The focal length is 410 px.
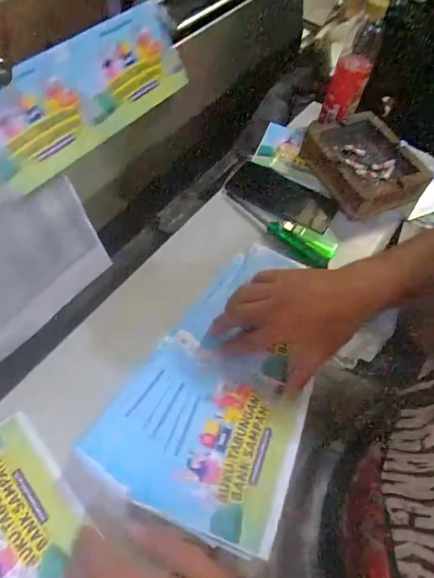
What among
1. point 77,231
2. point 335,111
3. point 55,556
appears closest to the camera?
point 55,556

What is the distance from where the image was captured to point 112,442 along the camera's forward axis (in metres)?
0.38

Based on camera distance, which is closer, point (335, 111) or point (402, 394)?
point (402, 394)

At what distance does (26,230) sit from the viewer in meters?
0.48

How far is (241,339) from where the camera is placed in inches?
17.07

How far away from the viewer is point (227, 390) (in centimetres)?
41.5

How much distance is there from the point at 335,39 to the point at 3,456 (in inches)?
62.63

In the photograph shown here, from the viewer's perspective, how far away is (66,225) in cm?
52.4

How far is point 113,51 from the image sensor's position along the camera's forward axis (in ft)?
1.66

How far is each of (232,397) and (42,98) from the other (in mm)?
377

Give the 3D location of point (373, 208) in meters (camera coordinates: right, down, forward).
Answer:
(0.228, -0.117, 0.597)

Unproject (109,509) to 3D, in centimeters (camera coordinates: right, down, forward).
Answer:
(-9.9, 20.4, 37.8)

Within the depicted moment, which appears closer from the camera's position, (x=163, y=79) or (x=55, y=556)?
(x=55, y=556)

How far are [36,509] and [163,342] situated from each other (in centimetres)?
19.6

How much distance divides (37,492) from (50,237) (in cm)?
28.6

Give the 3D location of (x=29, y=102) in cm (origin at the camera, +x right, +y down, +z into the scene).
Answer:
(-19.9, -19.8, 43.6)

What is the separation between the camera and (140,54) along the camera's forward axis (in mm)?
535

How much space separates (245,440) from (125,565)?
14.7 centimetres

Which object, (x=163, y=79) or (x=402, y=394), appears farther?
(x=163, y=79)

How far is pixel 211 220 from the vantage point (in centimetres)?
59.2

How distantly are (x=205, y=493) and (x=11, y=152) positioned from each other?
39.2 centimetres

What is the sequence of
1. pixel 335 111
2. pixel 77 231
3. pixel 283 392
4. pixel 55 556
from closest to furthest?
pixel 55 556 → pixel 283 392 → pixel 77 231 → pixel 335 111

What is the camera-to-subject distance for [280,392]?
423mm
